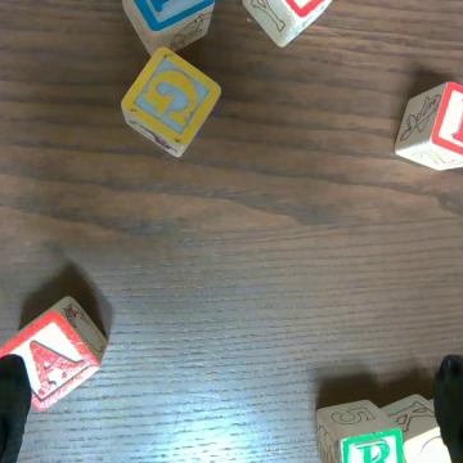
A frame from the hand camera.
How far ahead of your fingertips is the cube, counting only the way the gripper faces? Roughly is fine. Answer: 5cm
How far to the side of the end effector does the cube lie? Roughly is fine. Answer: 7cm left
